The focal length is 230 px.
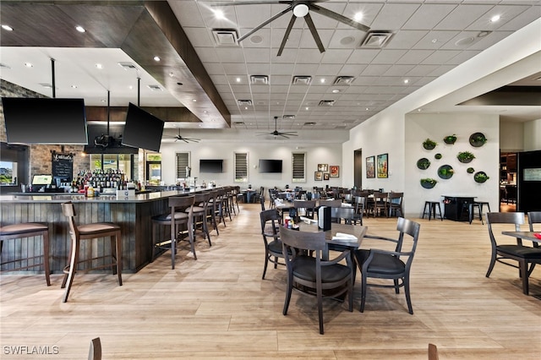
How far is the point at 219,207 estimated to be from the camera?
6543mm

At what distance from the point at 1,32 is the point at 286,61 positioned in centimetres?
461

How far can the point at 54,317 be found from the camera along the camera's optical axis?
2.23 meters

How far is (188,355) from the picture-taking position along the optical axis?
5.82ft

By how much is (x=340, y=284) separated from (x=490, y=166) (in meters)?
8.66

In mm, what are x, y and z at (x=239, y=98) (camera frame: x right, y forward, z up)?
(-999, 7359, 2642)

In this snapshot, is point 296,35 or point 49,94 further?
point 49,94

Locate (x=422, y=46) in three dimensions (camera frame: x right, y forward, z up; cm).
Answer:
(304, 455, 267)

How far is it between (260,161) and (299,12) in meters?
10.3

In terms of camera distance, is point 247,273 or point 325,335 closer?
point 325,335

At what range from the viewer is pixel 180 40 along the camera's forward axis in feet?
13.0

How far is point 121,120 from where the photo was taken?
841 centimetres

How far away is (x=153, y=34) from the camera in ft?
11.1

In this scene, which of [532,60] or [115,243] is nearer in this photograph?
[115,243]

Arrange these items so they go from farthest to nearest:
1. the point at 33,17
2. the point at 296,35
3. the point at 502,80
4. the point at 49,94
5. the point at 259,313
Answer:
the point at 49,94, the point at 502,80, the point at 296,35, the point at 33,17, the point at 259,313

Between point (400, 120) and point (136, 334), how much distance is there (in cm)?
875

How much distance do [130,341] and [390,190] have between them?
8.51 metres

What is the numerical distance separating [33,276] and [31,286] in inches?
15.3

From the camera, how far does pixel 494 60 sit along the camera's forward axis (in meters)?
4.53

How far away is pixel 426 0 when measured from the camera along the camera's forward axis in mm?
3330

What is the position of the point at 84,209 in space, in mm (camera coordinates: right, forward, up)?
(-2675, 3262, -419)

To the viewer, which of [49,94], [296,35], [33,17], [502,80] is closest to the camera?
[33,17]

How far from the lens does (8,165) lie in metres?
6.68
